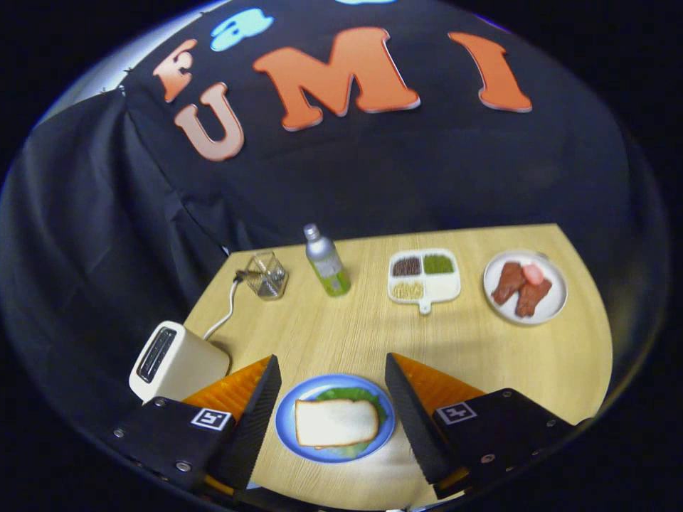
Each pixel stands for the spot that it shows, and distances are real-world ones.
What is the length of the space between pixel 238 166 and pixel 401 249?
2.033 ft

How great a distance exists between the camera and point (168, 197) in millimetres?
876

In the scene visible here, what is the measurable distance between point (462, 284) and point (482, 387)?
26.5 centimetres

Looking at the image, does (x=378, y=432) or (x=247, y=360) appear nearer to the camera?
(x=378, y=432)

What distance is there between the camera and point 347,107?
1.484 ft

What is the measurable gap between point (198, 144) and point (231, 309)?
2.294 feet

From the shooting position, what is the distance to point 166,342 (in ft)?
1.118

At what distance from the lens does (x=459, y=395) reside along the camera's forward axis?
7.9 cm

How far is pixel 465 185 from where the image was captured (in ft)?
1.717

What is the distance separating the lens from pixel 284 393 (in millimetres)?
373

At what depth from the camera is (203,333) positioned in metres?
0.573

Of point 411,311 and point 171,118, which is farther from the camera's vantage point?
point 171,118

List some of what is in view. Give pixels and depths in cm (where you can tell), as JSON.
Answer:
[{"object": "wire basket", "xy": [266, 275]}, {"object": "white plate", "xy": [527, 287], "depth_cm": 36.4}, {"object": "white toaster", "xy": [176, 362], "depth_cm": 30.1}, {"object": "blue plate", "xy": [296, 444]}]

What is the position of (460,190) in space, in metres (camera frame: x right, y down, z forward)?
(0.317, -0.200, 0.542)

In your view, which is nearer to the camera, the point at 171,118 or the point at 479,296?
the point at 479,296

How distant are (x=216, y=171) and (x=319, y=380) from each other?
851 mm

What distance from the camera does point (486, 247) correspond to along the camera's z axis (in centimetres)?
54.3

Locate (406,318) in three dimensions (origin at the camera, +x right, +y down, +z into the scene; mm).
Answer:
(136, 148, 454)
